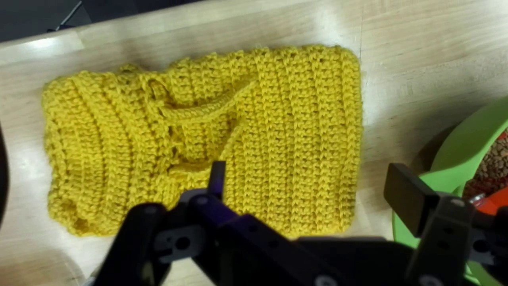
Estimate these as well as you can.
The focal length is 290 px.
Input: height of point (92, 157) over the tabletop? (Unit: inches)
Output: 0.7 inches
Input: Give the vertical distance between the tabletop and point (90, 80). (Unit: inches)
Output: 1.3 inches
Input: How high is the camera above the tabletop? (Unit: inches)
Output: 10.8 inches
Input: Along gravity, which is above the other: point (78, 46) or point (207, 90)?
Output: point (207, 90)
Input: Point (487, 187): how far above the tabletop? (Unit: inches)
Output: 0.7 inches
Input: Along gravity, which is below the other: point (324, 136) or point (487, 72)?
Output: point (487, 72)
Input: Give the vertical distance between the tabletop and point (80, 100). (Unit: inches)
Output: 1.1 inches
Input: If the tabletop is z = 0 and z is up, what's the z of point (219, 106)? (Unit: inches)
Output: 1.1 inches
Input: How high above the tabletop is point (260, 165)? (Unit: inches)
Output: 0.8 inches
